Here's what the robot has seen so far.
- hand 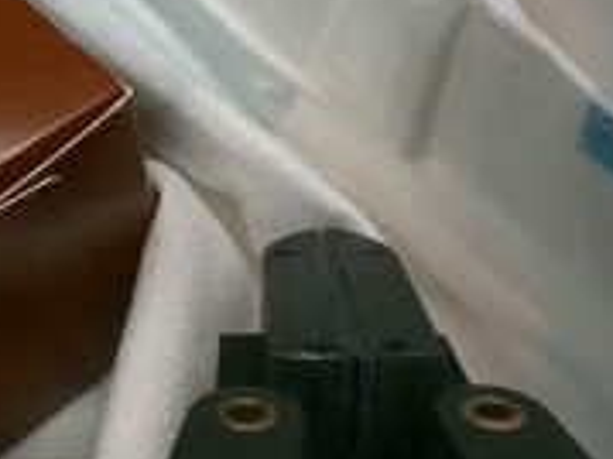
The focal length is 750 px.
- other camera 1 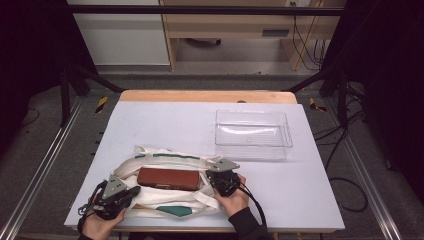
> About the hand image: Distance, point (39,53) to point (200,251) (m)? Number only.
0.031
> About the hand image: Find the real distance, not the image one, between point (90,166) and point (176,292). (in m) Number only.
0.019
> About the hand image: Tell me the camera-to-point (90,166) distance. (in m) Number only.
0.089
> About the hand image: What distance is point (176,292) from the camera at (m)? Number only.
0.087
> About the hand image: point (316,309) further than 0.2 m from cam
Nope
